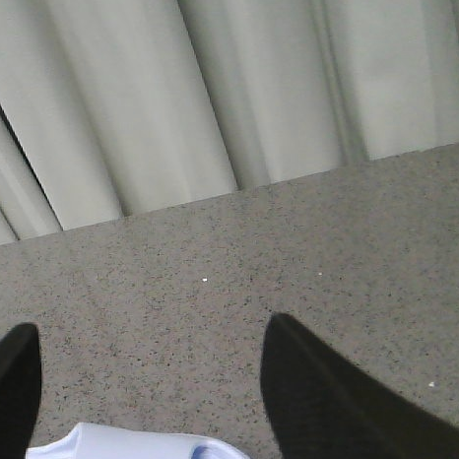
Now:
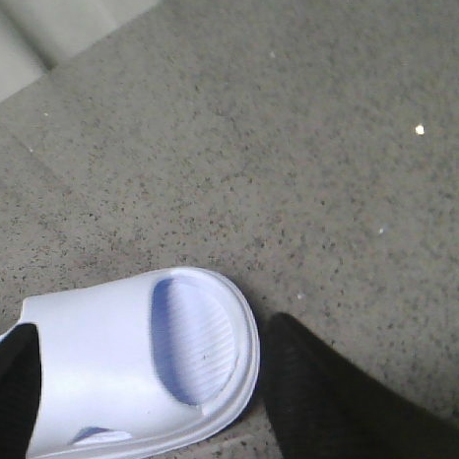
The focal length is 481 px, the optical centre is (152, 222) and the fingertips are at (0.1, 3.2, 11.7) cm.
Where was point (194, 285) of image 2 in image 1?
out of view
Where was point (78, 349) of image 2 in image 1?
out of view
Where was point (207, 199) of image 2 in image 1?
[245, 382]
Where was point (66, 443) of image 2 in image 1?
out of view
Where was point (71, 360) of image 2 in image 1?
out of view
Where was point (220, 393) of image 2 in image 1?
out of view
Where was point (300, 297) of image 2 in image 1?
out of view
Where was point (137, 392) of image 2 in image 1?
out of view
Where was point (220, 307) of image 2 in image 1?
out of view
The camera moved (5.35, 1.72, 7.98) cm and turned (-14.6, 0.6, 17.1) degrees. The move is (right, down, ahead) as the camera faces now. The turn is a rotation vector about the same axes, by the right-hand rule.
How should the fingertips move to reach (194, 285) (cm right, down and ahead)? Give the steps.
Match in image 1: out of view, so can't triangulate
Depth by eye ≈ 27.0 cm
Right of the camera = (x − centre x) × depth ÷ focal length = (194 − 152) × 27.0 ÷ 481 = 2.4 cm
Down from the camera = (y − centre y) × depth ÷ focal length = (285 − 222) × 27.0 ÷ 481 = 3.5 cm
From the fingertips = (right, down, depth) − fingertips = (2.4, 3.5, 27.0) − (0.1, 3.2, 11.7) = (2.3, 0.3, 15.3) cm
Between the fingers? no
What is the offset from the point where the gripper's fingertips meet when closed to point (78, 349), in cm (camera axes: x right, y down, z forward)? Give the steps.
Match in image 1: out of view, so can't triangulate
Depth by eye ≈ 24.9 cm
Right of the camera = (x − centre x) × depth ÷ focal length = (78 − 152) × 24.9 ÷ 481 = -3.8 cm
Down from the camera = (y − centre y) × depth ÷ focal length = (349 − 222) × 24.9 ÷ 481 = 6.6 cm
From the fingertips = (right, down, depth) − fingertips = (-3.8, 6.6, 24.9) − (0.1, 3.2, 11.7) = (-3.9, 3.4, 13.2) cm
Between the fingers? no
